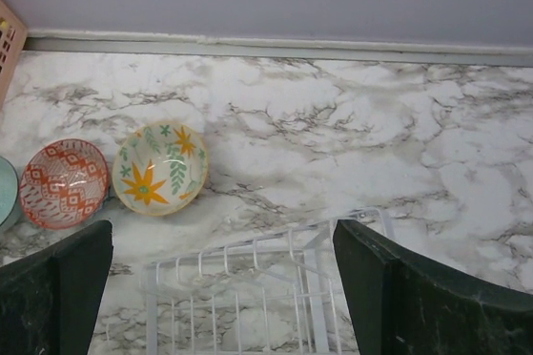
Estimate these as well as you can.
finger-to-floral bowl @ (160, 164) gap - 37 centimeters.
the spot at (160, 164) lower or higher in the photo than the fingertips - Higher.
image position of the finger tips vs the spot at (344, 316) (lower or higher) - Higher.
